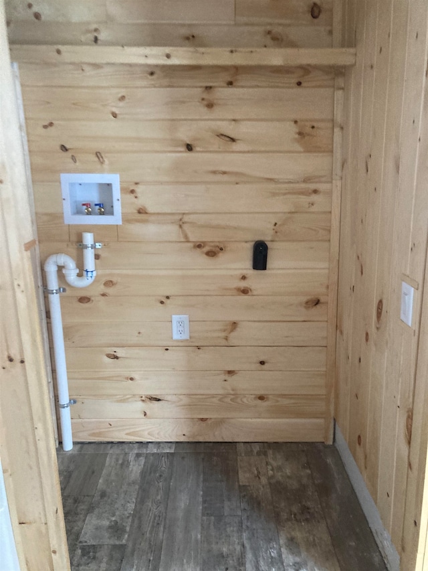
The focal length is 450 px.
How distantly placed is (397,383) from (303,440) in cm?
96

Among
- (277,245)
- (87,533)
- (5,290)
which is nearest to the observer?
(5,290)

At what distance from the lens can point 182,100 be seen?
193cm

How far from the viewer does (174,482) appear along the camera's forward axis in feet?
6.61

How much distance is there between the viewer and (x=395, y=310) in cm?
145

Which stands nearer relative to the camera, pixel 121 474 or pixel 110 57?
pixel 110 57

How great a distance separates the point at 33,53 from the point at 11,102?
2.54 ft

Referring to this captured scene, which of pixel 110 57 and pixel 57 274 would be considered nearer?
pixel 110 57

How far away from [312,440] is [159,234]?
127cm

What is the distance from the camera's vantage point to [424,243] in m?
1.23

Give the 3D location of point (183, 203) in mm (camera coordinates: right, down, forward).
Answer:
(-136, -365, 2021)

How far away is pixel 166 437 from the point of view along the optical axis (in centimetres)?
228

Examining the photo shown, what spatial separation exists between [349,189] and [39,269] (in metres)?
1.43

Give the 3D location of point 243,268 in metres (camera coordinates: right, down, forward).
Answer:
(0.13, -0.08, 2.09)

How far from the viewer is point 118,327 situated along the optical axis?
7.09 feet

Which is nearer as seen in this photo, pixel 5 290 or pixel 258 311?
pixel 5 290

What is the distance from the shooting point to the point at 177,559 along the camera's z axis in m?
1.62

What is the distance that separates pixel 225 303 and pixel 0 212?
118 centimetres

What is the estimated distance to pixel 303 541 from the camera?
1686 millimetres

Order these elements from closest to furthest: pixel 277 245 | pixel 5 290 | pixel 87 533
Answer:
pixel 5 290 < pixel 87 533 < pixel 277 245

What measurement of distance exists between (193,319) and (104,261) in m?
0.49

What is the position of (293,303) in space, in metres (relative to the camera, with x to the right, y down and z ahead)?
(0.37, 0.08, 2.13)

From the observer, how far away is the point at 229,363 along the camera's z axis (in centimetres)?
219
